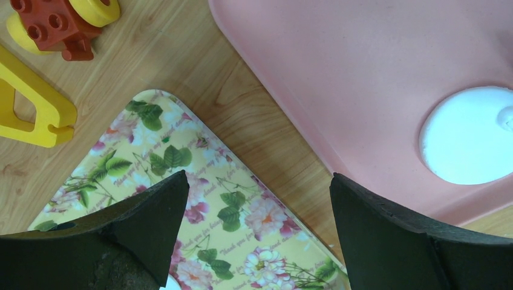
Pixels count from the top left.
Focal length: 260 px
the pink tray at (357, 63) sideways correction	5.8 centimetres right
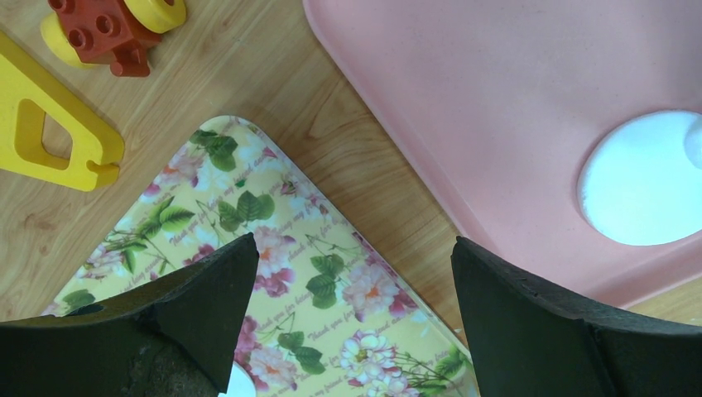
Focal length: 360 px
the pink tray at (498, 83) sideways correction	6.5 centimetres right
